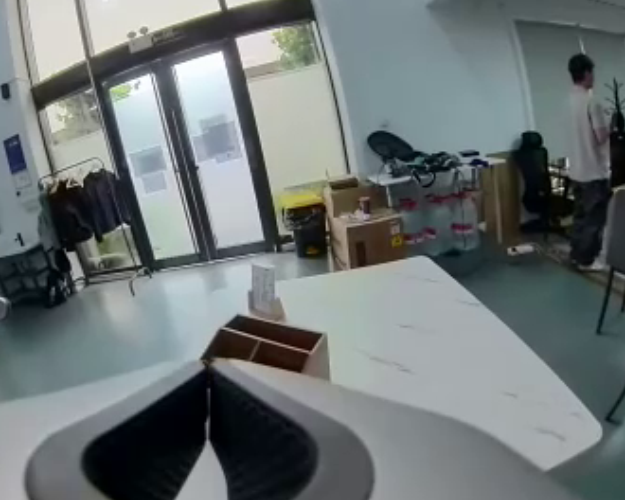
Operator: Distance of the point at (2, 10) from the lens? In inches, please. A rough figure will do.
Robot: About 57 inches
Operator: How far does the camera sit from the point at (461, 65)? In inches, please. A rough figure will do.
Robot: About 109 inches
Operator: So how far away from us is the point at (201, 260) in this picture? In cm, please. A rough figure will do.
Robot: About 324 centimeters
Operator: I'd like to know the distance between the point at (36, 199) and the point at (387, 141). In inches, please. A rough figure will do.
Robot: About 159 inches
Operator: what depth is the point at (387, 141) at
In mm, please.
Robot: About 2804 millimeters
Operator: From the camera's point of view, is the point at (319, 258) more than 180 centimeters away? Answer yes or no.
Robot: Yes
